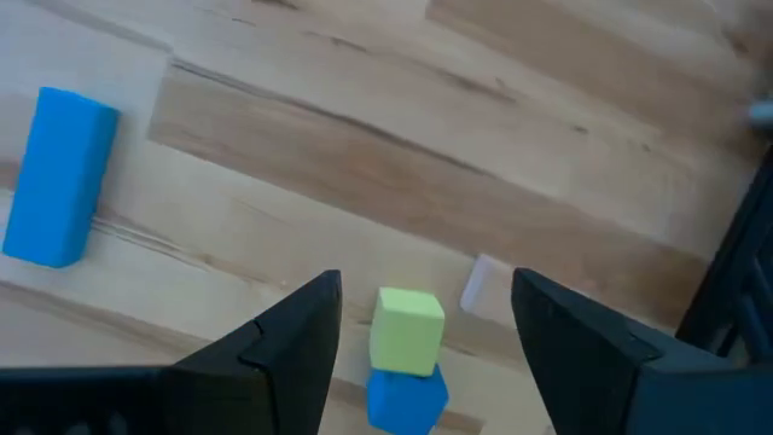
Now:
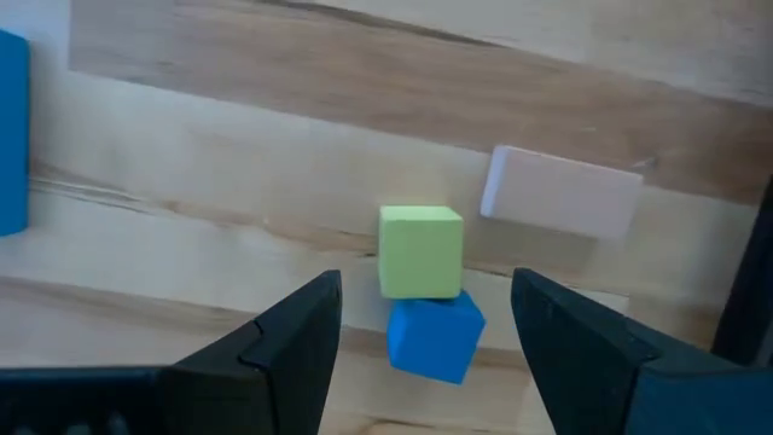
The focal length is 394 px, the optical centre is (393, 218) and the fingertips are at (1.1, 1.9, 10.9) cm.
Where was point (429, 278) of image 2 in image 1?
[410, 354]
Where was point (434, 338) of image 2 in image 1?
[410, 408]
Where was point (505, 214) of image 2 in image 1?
[480, 312]
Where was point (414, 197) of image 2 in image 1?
[408, 284]
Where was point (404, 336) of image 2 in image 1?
[382, 401]
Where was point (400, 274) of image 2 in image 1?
[388, 347]
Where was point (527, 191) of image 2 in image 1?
[499, 297]
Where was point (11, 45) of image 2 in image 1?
[103, 114]
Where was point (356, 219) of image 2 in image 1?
[358, 293]
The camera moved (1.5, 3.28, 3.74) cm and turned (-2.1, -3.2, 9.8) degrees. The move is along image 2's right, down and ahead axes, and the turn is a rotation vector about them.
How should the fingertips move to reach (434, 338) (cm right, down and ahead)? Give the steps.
In image 1: (410, 408)
Lens distortion: small
With the camera's turn undone = (410, 408) rotated by (2.1, 3.2, -9.8) degrees = (462, 384)
Disparity in y = 384 - 338 = 46 px
Pixels from centre = 384 - 218 = 166 px
Depth = (focal length × move down - pixels from centre × move ahead) / disparity = (394 × 3.28 - 166 × 3.74) / 46 = (1292.32 - 620.84) / 46 = 671.48 / 46 = 14.6 cm
Right of the camera = (x - centre x) × depth / focal length = (434 - 393) × 14.6 / 394 = 1.5 cm
Down from the camera = (y - centre y) × depth / focal length = (338 - 218) × 14.6 / 394 = 4.4 cm
Offset = (right, down, depth) - fingertips = (1.5, 4.4, 14.6) - (1.1, 1.9, 10.9) = (0.4, 2.5, 3.7) cm
Is that point where the fingertips would close? no
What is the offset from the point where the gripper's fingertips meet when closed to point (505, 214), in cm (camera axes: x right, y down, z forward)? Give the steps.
In image 1: (480, 312)
Lens distortion: small
With the camera's turn undone = (480, 312) rotated by (2.1, 3.2, -9.8) degrees = (516, 280)
Disparity in y = 280 - 214 = 66 px
Pixels from centre = 280 - 218 = 62 px
Depth = (focal length × move down - pixels from centre × move ahead) / disparity = (394 × 3.28 - 62 × 3.74) / 66 = (1292.32 - 231.88) / 66 = 1060.44 / 66 = 16.1 cm
Right of the camera = (x - centre x) × depth / focal length = (505 - 393) × 16.1 / 394 = 4.6 cm
Down from the camera = (y - centre y) × depth / focal length = (214 - 218) × 16.1 / 394 = -0.2 cm
Offset = (right, down, depth) - fingertips = (4.6, -0.2, 16.1) - (1.1, 1.9, 10.9) = (3.5, -2.1, 5.2) cm
Is that point where the fingertips would close? no
